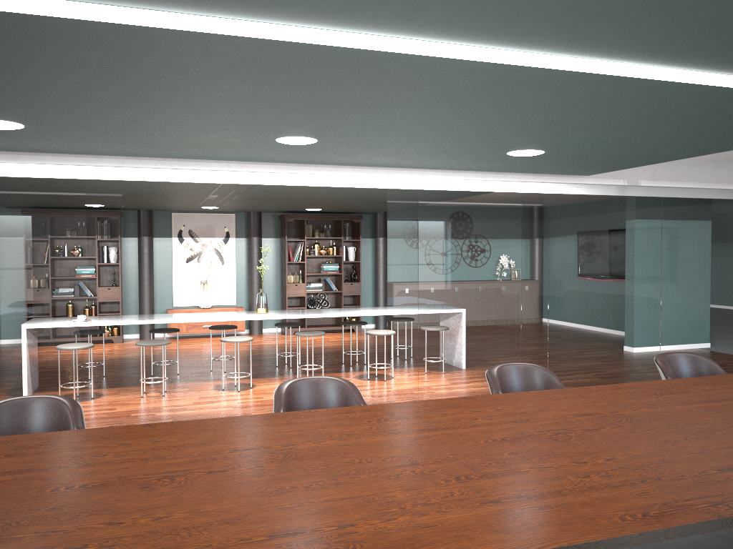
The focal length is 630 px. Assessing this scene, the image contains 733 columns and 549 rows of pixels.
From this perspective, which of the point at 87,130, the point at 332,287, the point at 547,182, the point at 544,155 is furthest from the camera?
the point at 332,287

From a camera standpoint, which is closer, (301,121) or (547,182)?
(301,121)

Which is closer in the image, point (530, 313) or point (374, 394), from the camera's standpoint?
point (530, 313)

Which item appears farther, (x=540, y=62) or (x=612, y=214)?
(x=612, y=214)

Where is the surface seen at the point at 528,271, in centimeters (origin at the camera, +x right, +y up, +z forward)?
(144, 3, 564)

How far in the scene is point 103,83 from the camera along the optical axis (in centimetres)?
253

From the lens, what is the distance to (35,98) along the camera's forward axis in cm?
276

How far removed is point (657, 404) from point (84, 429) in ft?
7.55

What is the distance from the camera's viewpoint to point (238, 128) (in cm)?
344

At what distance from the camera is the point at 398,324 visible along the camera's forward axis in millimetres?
5262

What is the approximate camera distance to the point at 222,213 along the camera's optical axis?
34.4 ft

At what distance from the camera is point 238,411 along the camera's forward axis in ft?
17.8

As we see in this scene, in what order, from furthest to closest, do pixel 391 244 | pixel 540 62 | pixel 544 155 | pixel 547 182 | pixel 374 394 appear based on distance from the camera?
1. pixel 374 394
2. pixel 547 182
3. pixel 391 244
4. pixel 544 155
5. pixel 540 62

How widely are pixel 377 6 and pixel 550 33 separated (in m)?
0.58

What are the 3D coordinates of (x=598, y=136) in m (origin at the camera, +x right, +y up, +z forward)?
(1.36, 0.81, 3.71)

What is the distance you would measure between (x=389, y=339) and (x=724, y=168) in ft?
12.4

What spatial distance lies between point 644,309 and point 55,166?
520 cm

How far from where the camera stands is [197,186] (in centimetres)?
649

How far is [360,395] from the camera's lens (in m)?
2.96

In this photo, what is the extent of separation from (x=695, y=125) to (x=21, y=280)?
431 cm

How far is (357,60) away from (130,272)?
870cm

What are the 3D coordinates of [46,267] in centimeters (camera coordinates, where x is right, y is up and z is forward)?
(-222, 5, 440)

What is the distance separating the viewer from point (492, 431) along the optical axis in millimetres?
2303
